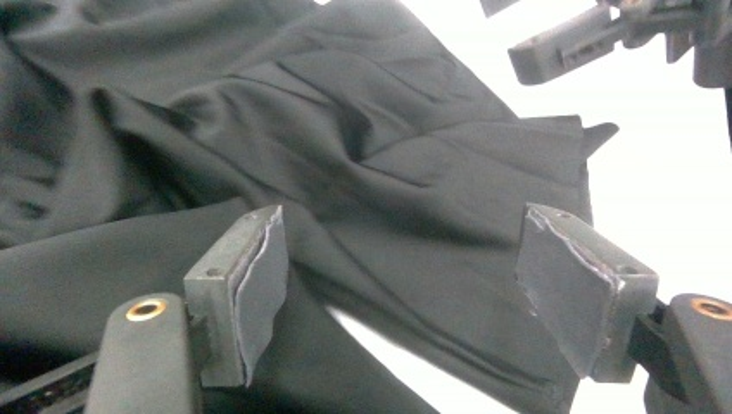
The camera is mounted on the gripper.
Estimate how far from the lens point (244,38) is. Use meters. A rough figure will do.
About 0.21 m.
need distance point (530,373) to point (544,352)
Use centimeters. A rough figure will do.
About 1 cm.
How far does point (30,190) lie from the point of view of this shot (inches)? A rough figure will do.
About 5 in.
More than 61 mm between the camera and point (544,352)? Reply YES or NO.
YES.
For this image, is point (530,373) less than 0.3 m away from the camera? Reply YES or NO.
YES.
